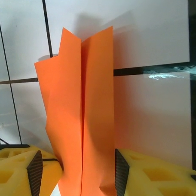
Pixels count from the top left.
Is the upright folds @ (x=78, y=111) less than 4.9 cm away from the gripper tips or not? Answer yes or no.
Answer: yes
